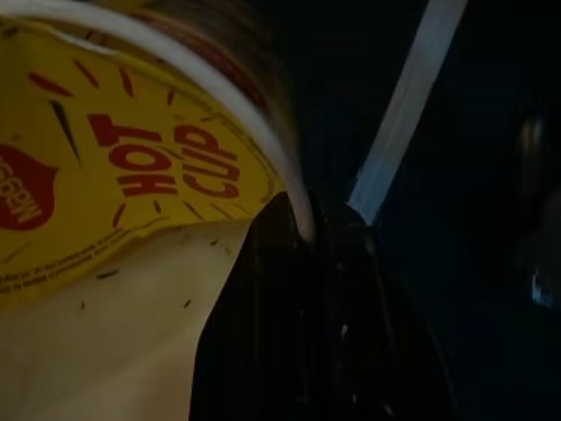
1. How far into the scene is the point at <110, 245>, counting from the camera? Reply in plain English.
The camera is 13.7 cm from the point at <110, 245>.
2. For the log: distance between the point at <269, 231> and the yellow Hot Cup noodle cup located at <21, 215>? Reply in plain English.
My estimate is 6.1 cm.
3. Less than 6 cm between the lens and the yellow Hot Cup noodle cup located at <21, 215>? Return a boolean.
False
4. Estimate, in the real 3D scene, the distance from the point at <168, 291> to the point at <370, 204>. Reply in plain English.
That's roughly 54.3 cm.
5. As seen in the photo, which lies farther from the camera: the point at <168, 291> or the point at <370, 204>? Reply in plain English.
The point at <370, 204> is further away.
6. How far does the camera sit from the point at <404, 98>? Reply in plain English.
63.0 cm or so.
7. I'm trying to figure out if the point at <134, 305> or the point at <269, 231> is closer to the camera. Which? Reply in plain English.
The point at <269, 231> is the nearer one.
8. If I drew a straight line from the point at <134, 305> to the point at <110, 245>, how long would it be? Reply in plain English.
They're about 1.4 cm apart.
